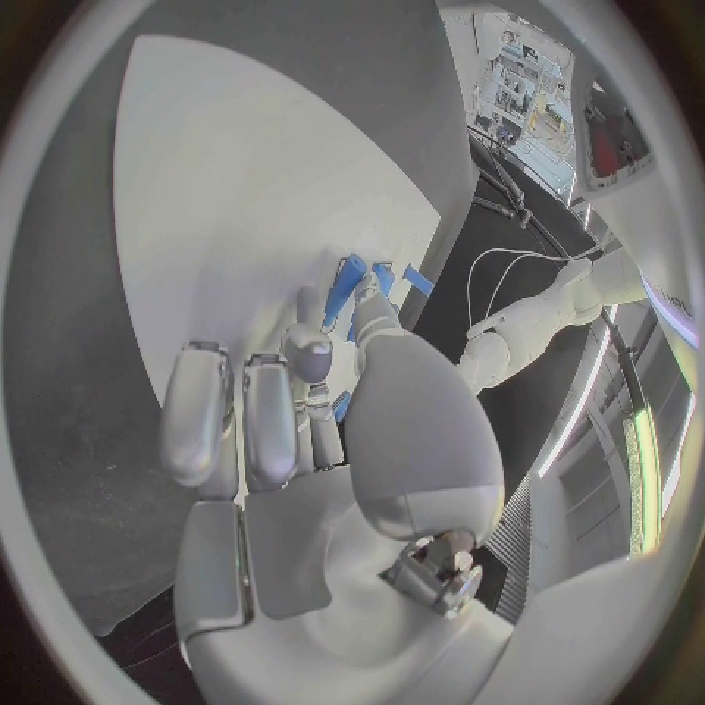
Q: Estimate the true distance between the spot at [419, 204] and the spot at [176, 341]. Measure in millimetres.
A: Straight-line distance, the spot at [419, 204] to the spot at [176, 341]: 255 mm.
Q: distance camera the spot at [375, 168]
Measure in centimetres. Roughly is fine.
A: The camera is separated from the spot at [375, 168] by 12 cm.
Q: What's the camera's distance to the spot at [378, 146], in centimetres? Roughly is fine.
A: The distance between the lens and the spot at [378, 146] is 11 cm.
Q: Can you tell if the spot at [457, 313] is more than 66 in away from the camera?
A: no
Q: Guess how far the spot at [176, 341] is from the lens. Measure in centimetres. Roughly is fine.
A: Along the camera's viewing axis, the spot at [176, 341] is 7 cm out.
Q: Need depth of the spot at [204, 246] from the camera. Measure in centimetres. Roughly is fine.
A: Seen from the camera, the spot at [204, 246] lies at a depth of 6 cm.
